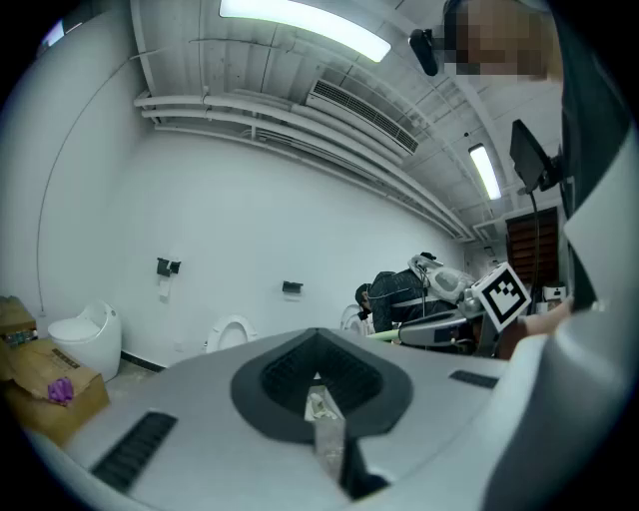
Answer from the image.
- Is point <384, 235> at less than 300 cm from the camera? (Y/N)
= Y
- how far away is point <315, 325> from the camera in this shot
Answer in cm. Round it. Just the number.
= 145
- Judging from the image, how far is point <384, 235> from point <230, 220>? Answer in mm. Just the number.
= 1935
